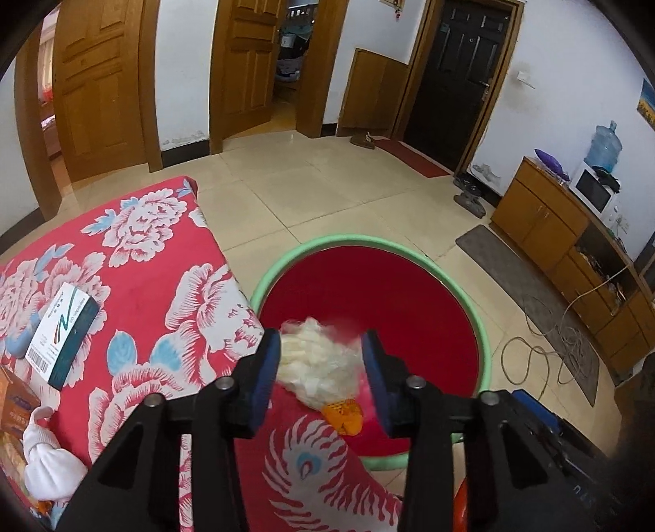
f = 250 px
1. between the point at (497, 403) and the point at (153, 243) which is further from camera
point at (153, 243)
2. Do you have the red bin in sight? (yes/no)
Yes.
